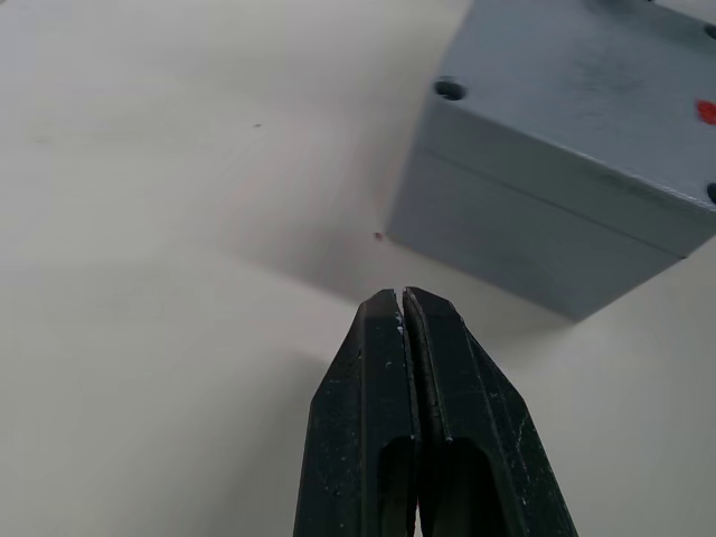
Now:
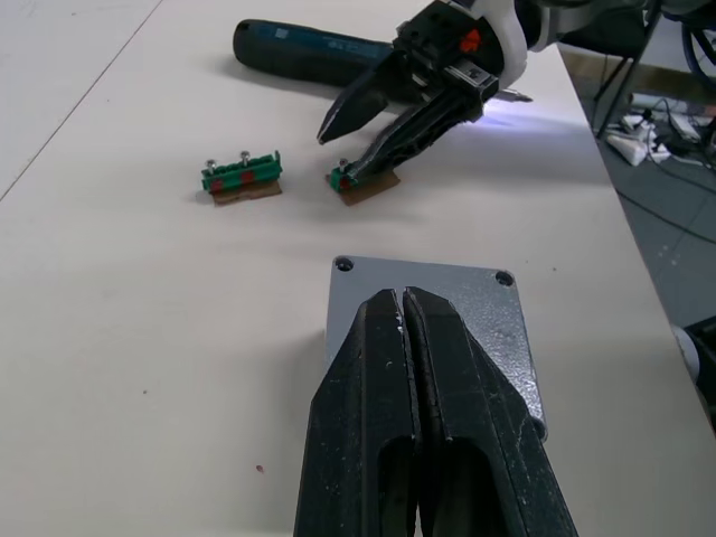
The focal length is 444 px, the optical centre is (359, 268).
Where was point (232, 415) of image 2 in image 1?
[354, 174]
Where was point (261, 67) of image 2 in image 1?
out of view
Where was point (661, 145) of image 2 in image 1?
out of view
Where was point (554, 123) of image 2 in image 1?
out of view
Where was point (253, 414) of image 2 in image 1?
[379, 180]
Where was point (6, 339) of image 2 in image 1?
[119, 43]
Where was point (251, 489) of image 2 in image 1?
[365, 250]
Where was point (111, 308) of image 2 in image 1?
[234, 43]
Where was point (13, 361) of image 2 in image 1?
[123, 64]
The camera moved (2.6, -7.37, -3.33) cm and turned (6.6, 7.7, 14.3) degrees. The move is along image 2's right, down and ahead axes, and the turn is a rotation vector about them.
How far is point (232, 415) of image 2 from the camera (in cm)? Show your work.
Match in image 1: (354, 174)
Lens distortion: small
Corrected for the turn = (354, 174) rotated by (-6.6, -7.7, -14.3) degrees = (278, 237)
Shift in y = 237 - 415 = -178 px
Pixels from centre = 237 - 268 = -31 px
Depth = (focal length * move down - pixels from centre * move ahead) / shift = (444 * (-7.37) - (-31) * (-3.33)) / (-178) = (-3272.28 - 103.23) / (-178) = -3375.51 / (-178) = 19.0 cm
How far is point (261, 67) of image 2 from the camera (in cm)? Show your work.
Match in image 1: out of view, so can't triangulate
Estimated depth ~ 35.0 cm
